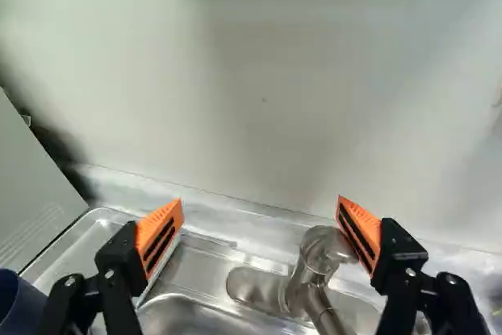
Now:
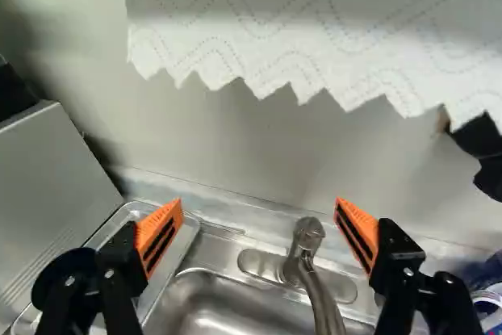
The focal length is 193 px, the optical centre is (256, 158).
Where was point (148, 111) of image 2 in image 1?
[108, 89]
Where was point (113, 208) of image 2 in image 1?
[74, 216]
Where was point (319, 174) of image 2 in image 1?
[331, 169]
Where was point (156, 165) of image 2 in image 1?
[127, 163]
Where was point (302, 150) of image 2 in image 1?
[309, 135]
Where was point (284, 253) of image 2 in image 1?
[286, 273]
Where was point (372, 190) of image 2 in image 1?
[402, 189]
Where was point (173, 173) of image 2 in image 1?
[147, 173]
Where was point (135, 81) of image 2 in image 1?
[88, 47]
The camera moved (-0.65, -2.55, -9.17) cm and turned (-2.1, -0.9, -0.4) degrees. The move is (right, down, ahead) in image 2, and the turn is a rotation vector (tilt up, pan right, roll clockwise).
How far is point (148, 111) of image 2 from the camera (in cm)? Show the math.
Same point in image 1: (108, 89)
Lens distortion: small
Corrected for the turn = (108, 89) rotated by (2.1, 0.9, 0.4) degrees = (111, 81)
Disparity in x = 111 - 148 = -37 px
Pixels from centre = 111 - 256 = -145 px
Depth = (focal length * move right - pixels from centre * move ahead) / disparity = (193 * (-0.65) - (-145) * (-9.17)) / (-37) = (-125.45 - 1329.65) / (-37) = -1455.1 / (-37) = 39.3 cm
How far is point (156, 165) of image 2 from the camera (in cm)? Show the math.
Same point in image 1: (127, 163)
Lens distortion: small
Corrected for the turn = (127, 163) rotated by (2.1, 0.9, 0.4) degrees = (131, 155)
Disparity in x = 131 - 156 = -25 px
Pixels from centre = 131 - 256 = -125 px
Depth = (focal length * move right - pixels from centre * move ahead) / disparity = (193 * (-0.65) - (-125) * (-9.17)) / (-25) = (-125.45 - 1146.25) / (-25) = -1271.7 / (-25) = 50.9 cm
